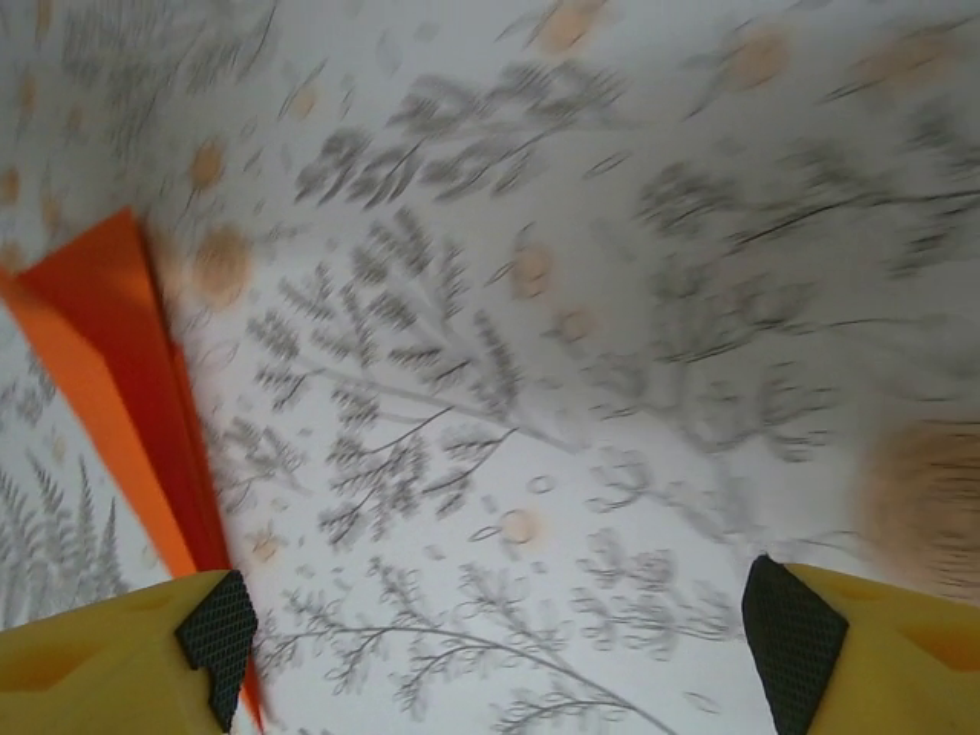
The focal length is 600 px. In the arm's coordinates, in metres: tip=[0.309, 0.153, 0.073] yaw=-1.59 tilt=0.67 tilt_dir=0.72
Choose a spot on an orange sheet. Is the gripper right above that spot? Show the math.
Orange sheet: pixel (86, 310)
Spot straight below the gripper: (614, 519)
Offset right in the picture ≈ -0.203 m
Offset up in the picture ≈ 0.066 m
Picture right, in the arm's axes = (cos(yaw), sin(yaw)) = (cos(-1.59), sin(-1.59)) = (-0.019, -1.000)
Picture up, in the arm's axes = (-sin(yaw), cos(yaw)) = (1.000, -0.019)
Move = offset right × picture right + offset up × picture up = -0.203 × (-0.019, -1.000) + 0.066 × (1.000, -0.019) = (0.070, 0.202) m
Target = tip + move = (0.309, 0.153) + (0.070, 0.202) = (0.379, 0.355) m
Distance to move = √(0.070² + 0.202²) = 0.214 m
Lined up (within 0.02 m)? 0.214 ≥ 0.02, so no
